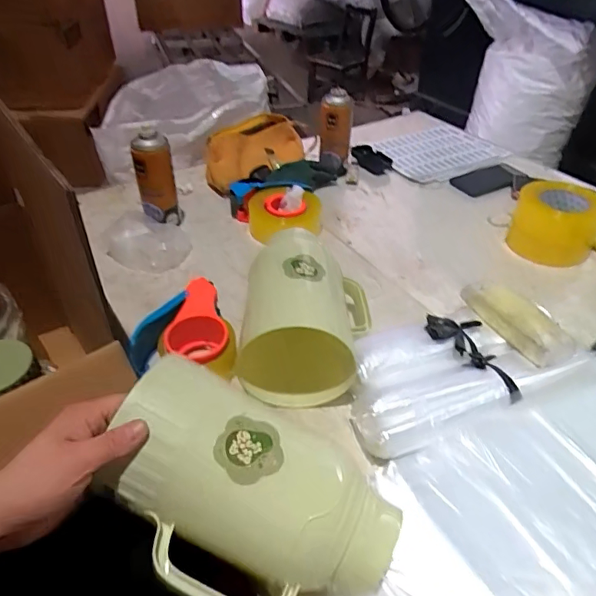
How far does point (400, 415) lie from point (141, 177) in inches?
23.71

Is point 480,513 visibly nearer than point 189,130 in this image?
Yes

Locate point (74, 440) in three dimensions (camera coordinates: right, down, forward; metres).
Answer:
(-0.167, 0.106, 0.367)

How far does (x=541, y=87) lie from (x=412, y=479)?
181.7 cm

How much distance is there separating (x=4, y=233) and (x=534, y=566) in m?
0.96

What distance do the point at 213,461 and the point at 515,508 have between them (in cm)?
31.4

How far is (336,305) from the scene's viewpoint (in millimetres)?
610

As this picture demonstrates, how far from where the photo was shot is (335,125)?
39.84 inches

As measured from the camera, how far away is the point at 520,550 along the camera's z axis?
459mm

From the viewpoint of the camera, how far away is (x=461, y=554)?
460 mm

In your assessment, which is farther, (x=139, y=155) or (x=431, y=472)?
(x=139, y=155)

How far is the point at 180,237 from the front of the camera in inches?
34.77

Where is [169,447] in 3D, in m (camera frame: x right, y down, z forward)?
(-0.101, 0.118, 0.387)

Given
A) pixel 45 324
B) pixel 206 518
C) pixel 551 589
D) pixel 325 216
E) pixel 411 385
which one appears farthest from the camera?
pixel 45 324

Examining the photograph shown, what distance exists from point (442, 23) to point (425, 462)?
213.7 centimetres

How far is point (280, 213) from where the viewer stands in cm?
88.5

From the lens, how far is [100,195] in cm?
101.0

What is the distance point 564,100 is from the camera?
184.7 centimetres

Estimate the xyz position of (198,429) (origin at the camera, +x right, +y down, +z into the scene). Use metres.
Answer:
(-0.080, 0.106, 0.394)

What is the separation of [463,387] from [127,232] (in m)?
0.60

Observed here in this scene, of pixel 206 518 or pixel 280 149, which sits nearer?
pixel 206 518

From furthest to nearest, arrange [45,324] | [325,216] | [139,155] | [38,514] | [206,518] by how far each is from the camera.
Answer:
[45,324] > [325,216] > [139,155] > [206,518] > [38,514]

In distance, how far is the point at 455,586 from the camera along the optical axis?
1.443 ft
